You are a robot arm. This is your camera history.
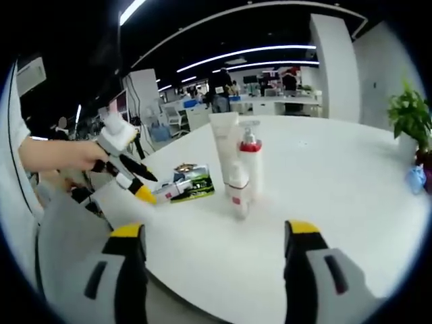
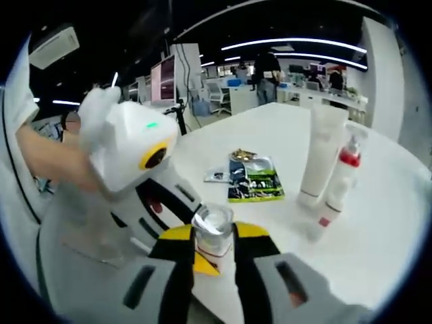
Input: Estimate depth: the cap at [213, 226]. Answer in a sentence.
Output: Judging by eye, the cap at [213, 226] is 0.10 m from the camera.
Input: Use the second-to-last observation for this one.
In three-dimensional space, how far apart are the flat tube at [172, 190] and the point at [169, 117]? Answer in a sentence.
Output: The flat tube at [172, 190] and the point at [169, 117] are 3.49 m apart.
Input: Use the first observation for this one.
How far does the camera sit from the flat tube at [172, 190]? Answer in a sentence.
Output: The flat tube at [172, 190] has a depth from the camera of 0.34 m.
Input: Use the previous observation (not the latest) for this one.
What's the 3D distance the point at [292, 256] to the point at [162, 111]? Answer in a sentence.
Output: In the real scene, the point at [292, 256] and the point at [162, 111] are separated by 4.00 m, point to point.
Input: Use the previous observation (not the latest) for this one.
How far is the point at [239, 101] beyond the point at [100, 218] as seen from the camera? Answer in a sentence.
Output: The depth gap between the point at [100, 218] and the farther point at [239, 101] is 2.26 m.
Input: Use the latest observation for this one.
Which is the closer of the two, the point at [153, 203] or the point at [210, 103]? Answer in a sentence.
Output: Depth-wise, of the point at [153, 203] and the point at [210, 103], the nearer is the point at [153, 203].
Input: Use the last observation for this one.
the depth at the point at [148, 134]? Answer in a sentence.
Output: The point at [148, 134] appears at a camera distance of 0.08 m.
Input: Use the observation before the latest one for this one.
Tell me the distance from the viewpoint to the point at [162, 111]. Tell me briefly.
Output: The depth of the point at [162, 111] is 3.51 m.
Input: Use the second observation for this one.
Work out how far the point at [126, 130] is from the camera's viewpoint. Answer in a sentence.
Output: The point at [126, 130] appears at a camera distance of 0.07 m.
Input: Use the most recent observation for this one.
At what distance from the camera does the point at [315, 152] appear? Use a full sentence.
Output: The camera's distance to the point at [315, 152] comes out to 0.18 m.
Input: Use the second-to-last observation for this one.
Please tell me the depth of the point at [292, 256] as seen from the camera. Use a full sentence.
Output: The camera's distance to the point at [292, 256] comes out to 0.06 m.
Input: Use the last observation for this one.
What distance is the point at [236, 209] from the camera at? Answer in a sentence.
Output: Along the camera's viewing axis, the point at [236, 209] is 0.25 m out.
